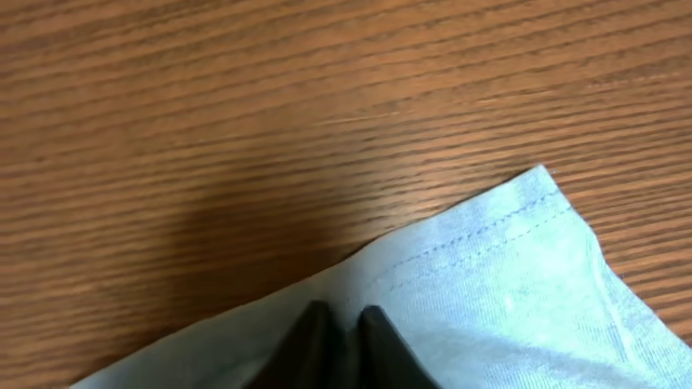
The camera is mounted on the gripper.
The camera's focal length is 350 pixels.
the surface at <629, 229> camera range - 10.7 cm
the surface at <351, 111> camera range - 11.1 cm
depth at the surface at <466, 363> - 9.9 cm
the surface at <70, 186> camera depth - 10.5 cm
Euclidean the surface at <466, 363>–the surface at <594, 332> - 3.9 cm
the surface at <260, 189> depth from viewpoint - 10.6 cm
